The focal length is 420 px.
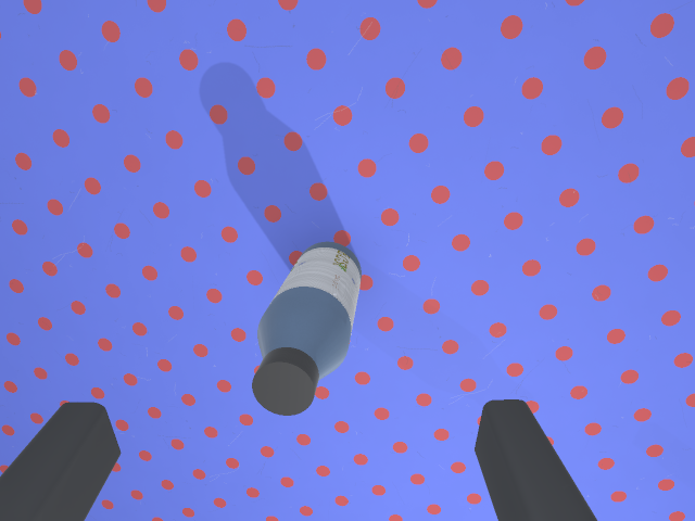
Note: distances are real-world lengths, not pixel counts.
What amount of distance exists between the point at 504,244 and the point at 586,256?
2.41 inches

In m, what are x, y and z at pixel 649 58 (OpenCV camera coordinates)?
(0.193, -0.129, 0.269)

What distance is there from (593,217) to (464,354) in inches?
5.67

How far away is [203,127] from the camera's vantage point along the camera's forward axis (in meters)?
0.31

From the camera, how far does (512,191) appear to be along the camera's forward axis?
30.5 cm

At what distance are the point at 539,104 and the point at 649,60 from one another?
0.228 ft

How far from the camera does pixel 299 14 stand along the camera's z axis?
28.1 centimetres

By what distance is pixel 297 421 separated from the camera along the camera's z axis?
1.292 feet

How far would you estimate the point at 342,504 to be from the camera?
42.3 centimetres

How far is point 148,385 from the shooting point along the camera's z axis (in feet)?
1.30

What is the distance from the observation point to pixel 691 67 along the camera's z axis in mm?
269

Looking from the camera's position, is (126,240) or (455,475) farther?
(455,475)

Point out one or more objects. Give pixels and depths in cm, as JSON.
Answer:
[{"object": "bottle", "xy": [306, 328], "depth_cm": 21.8}]

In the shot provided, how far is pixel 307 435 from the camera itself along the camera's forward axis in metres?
0.40

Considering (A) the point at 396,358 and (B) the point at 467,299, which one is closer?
(B) the point at 467,299

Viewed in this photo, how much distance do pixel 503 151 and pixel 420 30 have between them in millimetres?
98

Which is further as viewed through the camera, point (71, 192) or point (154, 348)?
point (154, 348)

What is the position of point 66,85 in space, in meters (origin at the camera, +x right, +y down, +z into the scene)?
(-0.207, -0.129, 0.312)
